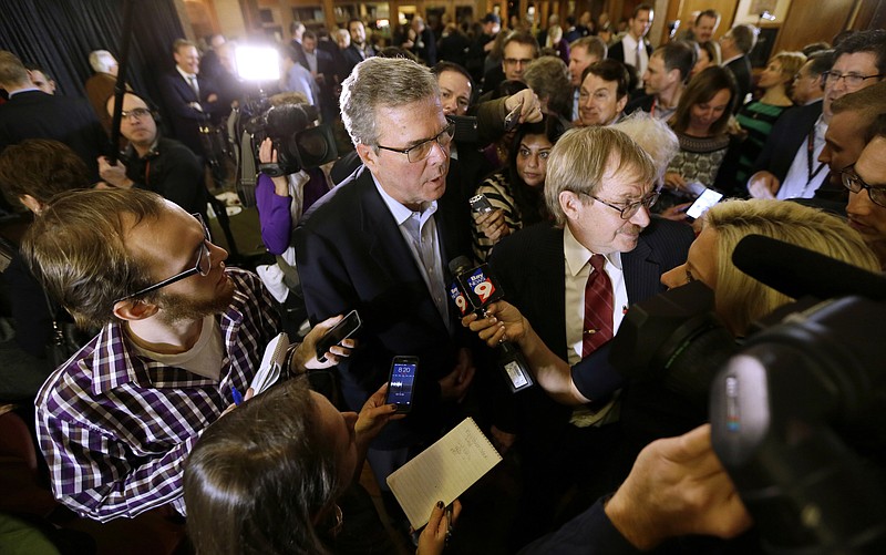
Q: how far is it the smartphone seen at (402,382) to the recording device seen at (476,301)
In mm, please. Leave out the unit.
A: 198
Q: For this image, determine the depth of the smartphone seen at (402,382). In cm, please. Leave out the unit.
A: 82.2
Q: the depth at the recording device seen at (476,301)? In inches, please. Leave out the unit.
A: 31.1
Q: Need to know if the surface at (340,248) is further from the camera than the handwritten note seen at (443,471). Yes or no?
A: Yes.
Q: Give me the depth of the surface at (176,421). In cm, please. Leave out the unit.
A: 75.2
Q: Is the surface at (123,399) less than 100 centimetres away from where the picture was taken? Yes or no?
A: Yes.
